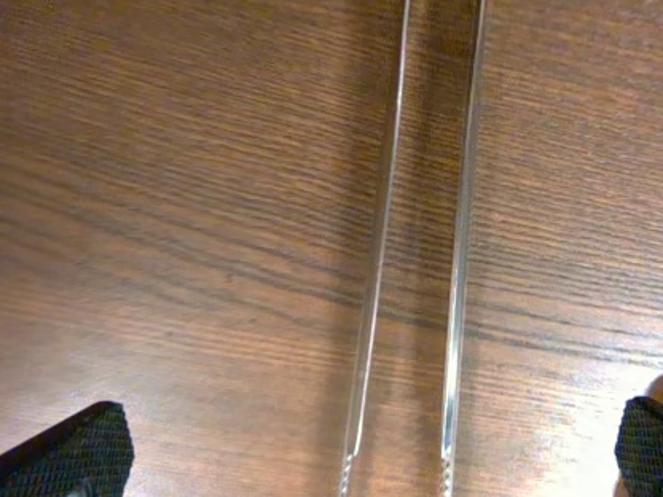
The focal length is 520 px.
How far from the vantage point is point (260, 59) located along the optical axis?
164 mm

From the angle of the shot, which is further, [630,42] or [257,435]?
[257,435]

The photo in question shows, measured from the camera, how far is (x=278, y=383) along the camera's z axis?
0.196 m

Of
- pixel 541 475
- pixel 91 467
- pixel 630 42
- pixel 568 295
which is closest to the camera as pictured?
pixel 91 467

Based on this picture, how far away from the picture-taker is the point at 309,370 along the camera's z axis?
0.633ft

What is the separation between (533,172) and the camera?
165mm

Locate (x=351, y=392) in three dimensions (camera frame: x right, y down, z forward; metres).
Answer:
(0.008, 0.054, 0.194)

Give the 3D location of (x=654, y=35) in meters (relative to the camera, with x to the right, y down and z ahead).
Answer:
(0.099, -0.065, 0.149)

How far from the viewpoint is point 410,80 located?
0.161m

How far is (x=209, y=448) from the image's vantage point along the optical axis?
0.678 ft

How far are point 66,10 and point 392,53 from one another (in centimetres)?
10.1

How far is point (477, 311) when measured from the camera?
7.11 inches

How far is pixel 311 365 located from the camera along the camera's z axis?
0.192m

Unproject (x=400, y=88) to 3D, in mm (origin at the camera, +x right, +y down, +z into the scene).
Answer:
(22, -51, 162)

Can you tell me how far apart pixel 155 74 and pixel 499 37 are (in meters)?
0.108

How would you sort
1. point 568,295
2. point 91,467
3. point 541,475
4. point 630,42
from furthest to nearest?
point 541,475
point 568,295
point 630,42
point 91,467

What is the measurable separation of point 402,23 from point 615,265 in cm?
10.8

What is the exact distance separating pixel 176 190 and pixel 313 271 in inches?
2.10

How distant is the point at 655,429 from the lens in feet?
0.261

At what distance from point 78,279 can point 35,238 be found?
0.020 meters

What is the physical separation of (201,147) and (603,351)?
6.22 inches

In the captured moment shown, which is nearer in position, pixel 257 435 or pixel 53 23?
pixel 53 23
